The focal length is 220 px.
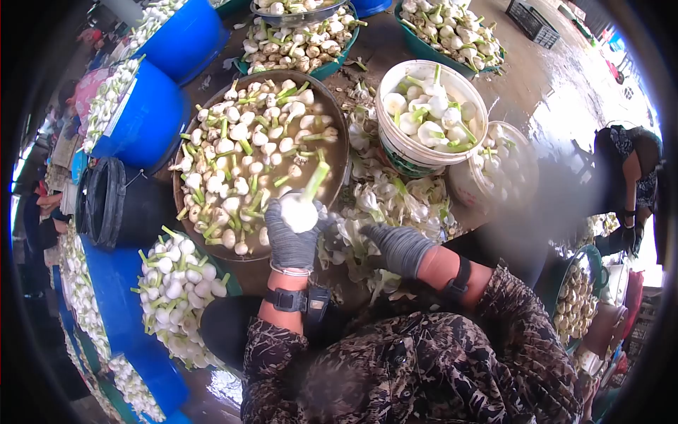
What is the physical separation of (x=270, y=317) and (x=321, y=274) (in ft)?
1.413

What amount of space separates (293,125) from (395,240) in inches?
18.32

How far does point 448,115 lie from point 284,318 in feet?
1.763

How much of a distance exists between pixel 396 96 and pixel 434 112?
11.9 centimetres

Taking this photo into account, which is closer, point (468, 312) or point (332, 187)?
point (468, 312)

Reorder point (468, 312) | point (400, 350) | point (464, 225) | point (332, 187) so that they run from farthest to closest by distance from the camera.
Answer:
1. point (464, 225)
2. point (332, 187)
3. point (468, 312)
4. point (400, 350)

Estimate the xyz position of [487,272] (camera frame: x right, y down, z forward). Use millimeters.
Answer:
(236, 91, 282)

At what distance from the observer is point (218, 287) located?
1.901ft

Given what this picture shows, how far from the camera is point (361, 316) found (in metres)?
0.393

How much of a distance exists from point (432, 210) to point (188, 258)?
795 millimetres

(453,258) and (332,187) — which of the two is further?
(332,187)

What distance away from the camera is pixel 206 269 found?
0.578 meters

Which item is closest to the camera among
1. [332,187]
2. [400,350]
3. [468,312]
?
[400,350]

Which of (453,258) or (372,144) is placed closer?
(453,258)

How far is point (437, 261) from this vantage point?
11.97 inches

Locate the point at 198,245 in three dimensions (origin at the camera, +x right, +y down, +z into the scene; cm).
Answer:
(-46.8, 9.5, 60.0)

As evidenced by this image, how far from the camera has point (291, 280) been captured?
0.323 m

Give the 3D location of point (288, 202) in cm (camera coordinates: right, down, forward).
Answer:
(-7.9, -2.1, 32.7)

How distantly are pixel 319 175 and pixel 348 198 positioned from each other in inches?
15.91

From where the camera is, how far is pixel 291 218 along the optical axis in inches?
12.95

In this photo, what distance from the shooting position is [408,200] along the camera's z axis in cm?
60.1

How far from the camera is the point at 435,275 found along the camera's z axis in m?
0.299

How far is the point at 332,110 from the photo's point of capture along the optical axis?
579 mm
